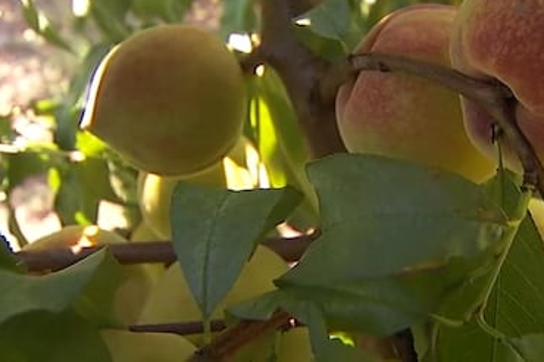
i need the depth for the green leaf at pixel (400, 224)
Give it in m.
0.465 meters
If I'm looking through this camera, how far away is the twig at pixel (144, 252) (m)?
0.593 meters
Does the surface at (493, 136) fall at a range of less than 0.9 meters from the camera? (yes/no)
Yes
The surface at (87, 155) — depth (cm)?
74.7 centimeters
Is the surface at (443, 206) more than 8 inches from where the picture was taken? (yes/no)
Yes
